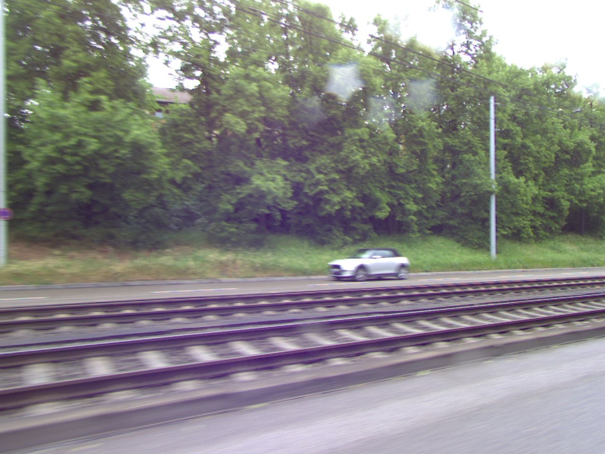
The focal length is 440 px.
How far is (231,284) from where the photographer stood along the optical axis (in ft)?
51.1

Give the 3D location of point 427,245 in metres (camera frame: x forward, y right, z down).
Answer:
(29.37, 8.10, 1.19)

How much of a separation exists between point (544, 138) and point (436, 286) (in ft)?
94.7

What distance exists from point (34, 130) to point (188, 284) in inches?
307

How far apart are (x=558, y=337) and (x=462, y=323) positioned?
1.37 metres

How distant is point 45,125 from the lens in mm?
16082

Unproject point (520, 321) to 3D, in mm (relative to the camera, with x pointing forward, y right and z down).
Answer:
(8152, 3906, 1633)

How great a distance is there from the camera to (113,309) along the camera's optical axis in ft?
29.8

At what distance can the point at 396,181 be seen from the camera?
29380mm

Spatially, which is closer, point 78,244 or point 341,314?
point 341,314

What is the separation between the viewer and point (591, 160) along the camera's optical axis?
45984mm

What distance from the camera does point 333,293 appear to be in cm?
1223

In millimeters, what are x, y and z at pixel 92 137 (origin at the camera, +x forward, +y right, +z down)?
(15725, -7658, -3143)

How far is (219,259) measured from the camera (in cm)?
1983

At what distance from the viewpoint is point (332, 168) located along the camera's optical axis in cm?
2534

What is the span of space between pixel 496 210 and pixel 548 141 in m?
10.0

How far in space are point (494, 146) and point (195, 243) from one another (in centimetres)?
2531

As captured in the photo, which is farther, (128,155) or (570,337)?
(128,155)

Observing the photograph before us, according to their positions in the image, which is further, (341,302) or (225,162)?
(225,162)

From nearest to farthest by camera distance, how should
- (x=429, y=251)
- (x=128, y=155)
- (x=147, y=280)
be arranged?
(x=147, y=280), (x=128, y=155), (x=429, y=251)

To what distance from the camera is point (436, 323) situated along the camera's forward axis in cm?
823

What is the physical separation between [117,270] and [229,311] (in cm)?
944

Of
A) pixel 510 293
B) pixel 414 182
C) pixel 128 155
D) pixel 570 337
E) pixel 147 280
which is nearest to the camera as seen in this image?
pixel 570 337
